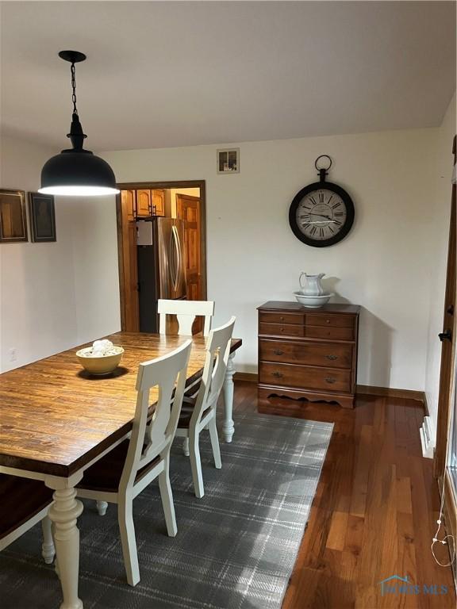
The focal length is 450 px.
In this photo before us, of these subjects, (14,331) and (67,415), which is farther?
(14,331)

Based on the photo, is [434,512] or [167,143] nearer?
[434,512]

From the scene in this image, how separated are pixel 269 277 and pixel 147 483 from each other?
8.96ft

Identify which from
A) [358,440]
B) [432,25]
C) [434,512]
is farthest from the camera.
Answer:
[358,440]

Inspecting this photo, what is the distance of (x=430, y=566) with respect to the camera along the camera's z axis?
204 centimetres

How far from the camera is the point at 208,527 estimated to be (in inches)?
91.2

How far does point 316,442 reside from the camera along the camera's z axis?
3.26 meters

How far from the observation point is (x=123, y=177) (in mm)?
4785

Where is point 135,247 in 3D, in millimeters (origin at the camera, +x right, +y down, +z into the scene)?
(-1155, -713, 5562)

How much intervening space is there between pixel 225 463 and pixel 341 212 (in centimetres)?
245

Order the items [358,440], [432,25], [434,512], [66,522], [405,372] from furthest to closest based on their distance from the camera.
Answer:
[405,372] → [358,440] → [434,512] → [432,25] → [66,522]

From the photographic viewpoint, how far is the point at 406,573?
199 cm

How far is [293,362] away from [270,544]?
2003mm

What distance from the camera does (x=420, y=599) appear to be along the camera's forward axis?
186cm

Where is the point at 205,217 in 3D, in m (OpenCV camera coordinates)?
(-0.23, -0.89, 4.59)

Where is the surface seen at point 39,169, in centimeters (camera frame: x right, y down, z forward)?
(-188, -134, 445)

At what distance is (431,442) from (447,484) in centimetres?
77

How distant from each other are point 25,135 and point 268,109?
2.25 m

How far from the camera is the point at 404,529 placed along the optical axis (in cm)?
229

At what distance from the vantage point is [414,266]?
3.98 metres

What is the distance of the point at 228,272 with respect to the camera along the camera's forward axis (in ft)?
15.1

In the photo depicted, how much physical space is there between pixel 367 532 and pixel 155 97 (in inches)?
112
